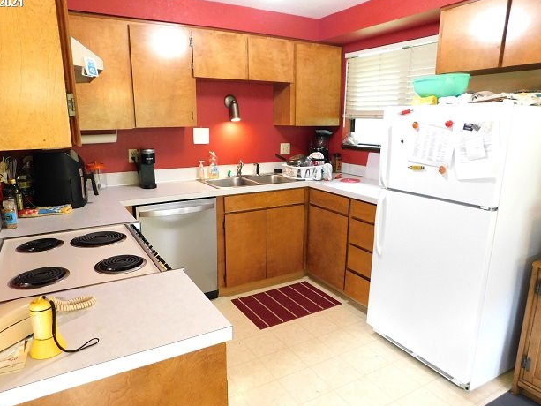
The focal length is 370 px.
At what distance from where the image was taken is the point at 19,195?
2114mm

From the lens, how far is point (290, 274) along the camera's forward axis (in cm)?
336

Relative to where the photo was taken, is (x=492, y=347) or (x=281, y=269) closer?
(x=492, y=347)

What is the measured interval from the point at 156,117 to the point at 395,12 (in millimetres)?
1895

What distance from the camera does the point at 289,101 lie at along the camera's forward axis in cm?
338

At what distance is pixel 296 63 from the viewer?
3305 millimetres

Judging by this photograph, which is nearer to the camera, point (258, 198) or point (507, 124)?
point (507, 124)

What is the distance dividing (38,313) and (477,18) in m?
2.57

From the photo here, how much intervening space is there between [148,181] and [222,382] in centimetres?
210

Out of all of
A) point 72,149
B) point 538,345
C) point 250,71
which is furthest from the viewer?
point 250,71

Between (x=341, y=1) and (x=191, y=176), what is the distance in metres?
1.86

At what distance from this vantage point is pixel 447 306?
6.62ft

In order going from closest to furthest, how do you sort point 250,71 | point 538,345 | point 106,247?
point 106,247
point 538,345
point 250,71

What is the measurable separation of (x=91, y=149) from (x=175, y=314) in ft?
7.44

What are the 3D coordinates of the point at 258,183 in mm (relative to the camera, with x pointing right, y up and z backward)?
(-111, 176, -3301)

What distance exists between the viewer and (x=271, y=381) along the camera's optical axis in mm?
2091

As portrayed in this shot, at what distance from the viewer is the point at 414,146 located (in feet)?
6.82

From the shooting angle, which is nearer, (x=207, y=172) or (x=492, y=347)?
(x=492, y=347)

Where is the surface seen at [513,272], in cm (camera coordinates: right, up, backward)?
(127, -36, -196)

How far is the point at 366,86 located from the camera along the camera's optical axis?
136 inches

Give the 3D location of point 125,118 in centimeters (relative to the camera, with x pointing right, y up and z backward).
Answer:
(-105, 61, -268)

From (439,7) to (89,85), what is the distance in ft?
7.76

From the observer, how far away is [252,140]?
11.7ft
